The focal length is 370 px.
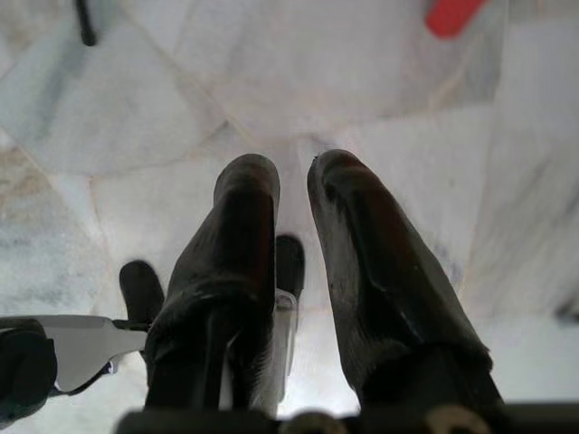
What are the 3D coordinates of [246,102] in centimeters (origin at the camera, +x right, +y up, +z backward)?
(-8.1, 20.6, -67.0)

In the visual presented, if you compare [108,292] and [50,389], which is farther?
[108,292]

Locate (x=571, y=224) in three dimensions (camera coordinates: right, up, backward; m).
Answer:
(0.527, -0.019, -0.682)

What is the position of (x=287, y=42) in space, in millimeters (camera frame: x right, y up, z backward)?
(-6, 314, -665)

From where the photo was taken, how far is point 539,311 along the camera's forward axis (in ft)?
2.28

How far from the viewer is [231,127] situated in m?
0.67

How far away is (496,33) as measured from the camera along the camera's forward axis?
0.66 m

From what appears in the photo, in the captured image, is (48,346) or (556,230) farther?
(556,230)

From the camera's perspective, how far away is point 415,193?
2.230 ft

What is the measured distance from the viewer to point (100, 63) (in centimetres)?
66.4

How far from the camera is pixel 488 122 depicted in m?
0.67

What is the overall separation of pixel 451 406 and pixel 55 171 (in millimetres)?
777

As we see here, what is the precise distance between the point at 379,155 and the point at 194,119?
0.35m

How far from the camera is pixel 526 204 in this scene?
679 millimetres

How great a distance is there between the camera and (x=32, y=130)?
67.2 cm

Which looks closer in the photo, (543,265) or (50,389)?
(50,389)

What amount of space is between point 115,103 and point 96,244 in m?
0.27

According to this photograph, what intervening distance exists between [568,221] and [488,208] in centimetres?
15.4

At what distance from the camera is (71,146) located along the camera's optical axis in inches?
26.48

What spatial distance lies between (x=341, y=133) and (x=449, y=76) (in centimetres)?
22.2

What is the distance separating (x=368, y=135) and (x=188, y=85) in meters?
0.34
